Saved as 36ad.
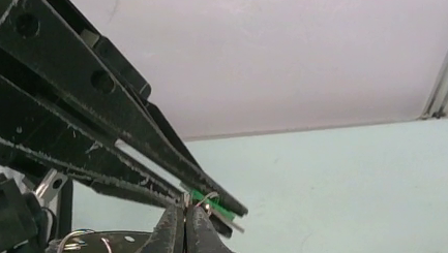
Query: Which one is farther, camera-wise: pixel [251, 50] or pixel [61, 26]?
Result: pixel [251, 50]
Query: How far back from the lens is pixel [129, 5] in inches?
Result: approximately 27.1 inches
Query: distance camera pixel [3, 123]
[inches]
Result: approximately 5.8 inches
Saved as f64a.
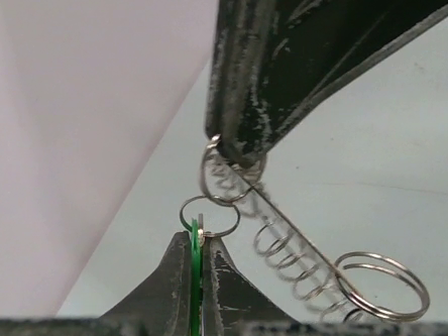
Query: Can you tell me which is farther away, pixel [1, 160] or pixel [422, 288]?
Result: pixel [1, 160]
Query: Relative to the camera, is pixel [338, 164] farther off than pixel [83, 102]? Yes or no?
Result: no
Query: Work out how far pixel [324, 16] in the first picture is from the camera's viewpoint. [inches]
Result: approximately 30.3 inches
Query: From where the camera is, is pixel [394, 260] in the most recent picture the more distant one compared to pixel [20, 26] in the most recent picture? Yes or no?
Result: no
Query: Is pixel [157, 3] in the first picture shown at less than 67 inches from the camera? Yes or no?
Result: yes
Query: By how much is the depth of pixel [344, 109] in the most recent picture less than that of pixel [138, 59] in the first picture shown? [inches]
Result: 5.7 inches
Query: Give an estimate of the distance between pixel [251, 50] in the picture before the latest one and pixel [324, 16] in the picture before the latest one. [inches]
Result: approximately 5.2 inches
